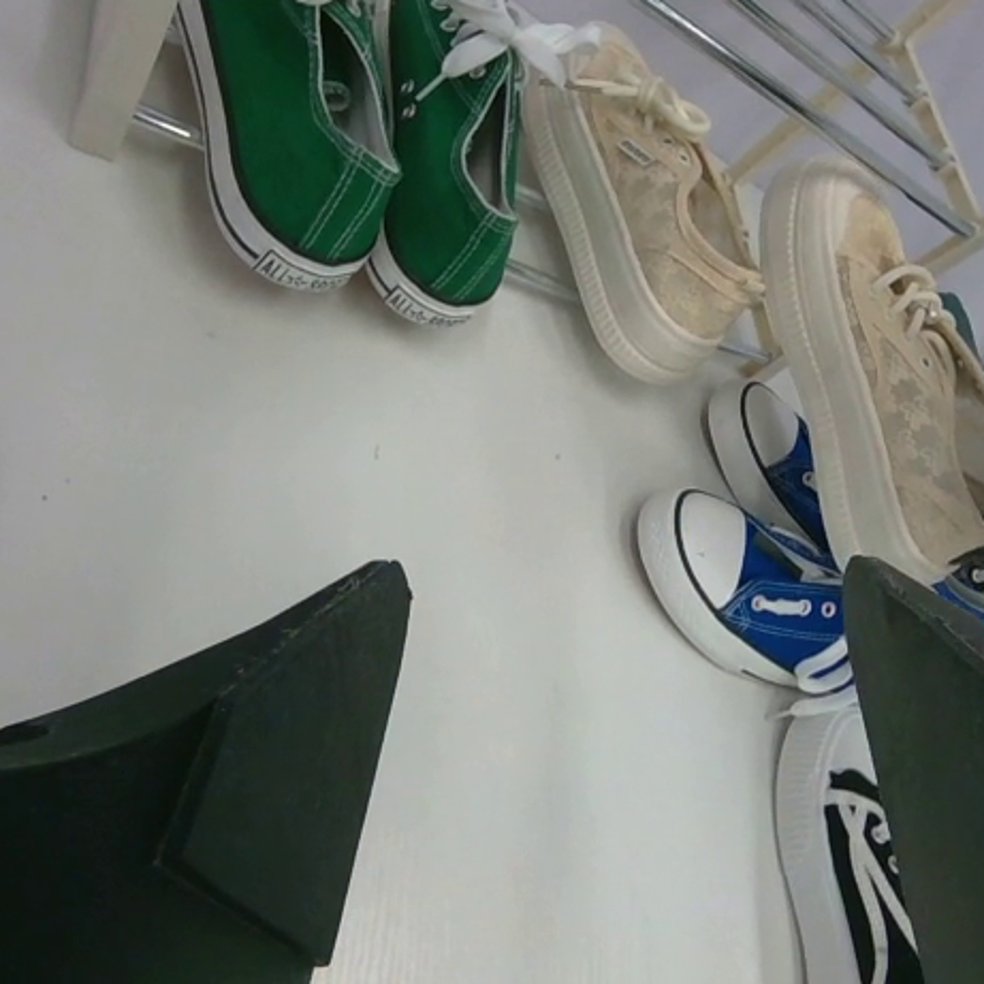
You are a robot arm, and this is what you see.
If the green sneaker at pixel (280, 50) is struck on the side facing away from the beige sneaker at pixel (641, 195), which way does it get knocked from the camera's view, left or right? -> right
From the camera's view, does putting your hand on the left side of the beige sneaker at pixel (641, 195) and pushing move the beige sneaker at pixel (641, 195) toward the green sneaker at pixel (280, 50)? -> no
